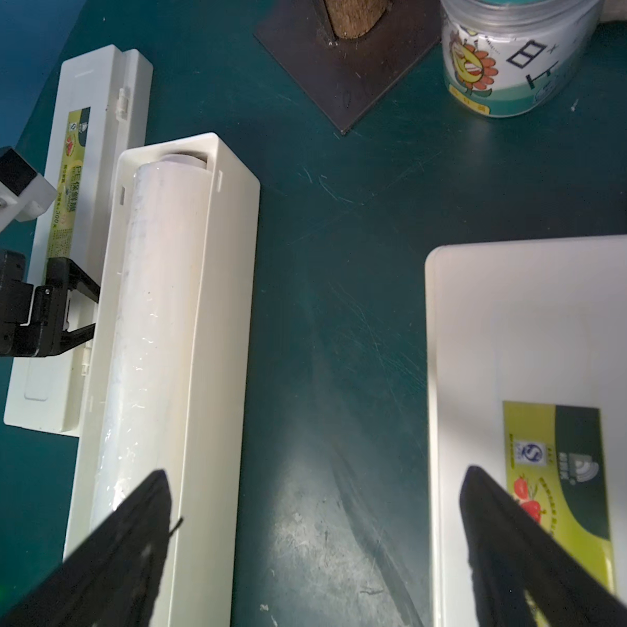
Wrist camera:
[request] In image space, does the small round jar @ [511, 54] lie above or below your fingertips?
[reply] Above.
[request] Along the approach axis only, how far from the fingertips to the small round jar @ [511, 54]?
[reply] 15.9 cm.
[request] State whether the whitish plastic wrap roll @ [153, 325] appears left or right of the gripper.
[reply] Left.
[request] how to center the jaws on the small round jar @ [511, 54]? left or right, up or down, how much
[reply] Right: 10.7 cm; up: 11.2 cm.
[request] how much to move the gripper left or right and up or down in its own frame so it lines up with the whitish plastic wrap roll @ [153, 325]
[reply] Left: 9.7 cm; down: 2.4 cm.
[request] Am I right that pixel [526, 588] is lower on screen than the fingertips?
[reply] Yes.
